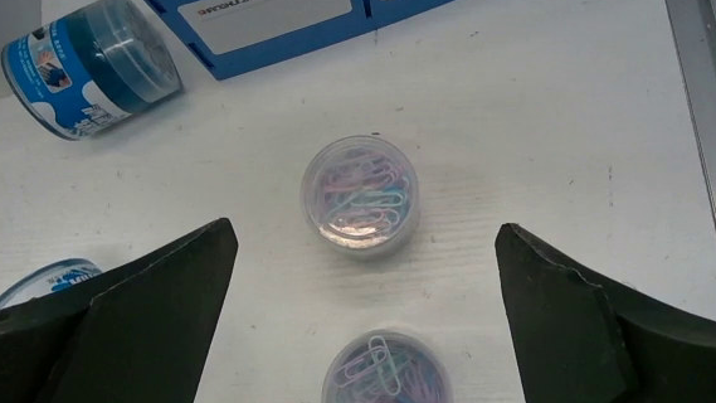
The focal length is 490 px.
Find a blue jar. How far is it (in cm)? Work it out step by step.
Pixel: (92, 68)
Edge pixels: (22, 102), (159, 36)
Size in pixels = sqrt((159 - 22)^2 + (102 - 36)^2) = 152 px
Physical size: about 8.3 cm
Depth = focal length * physical size / size in pixels = 490 * 8.3 / 152 = 26.8 cm
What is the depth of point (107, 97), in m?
0.279
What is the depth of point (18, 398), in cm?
6.3
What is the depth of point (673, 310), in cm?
8.5
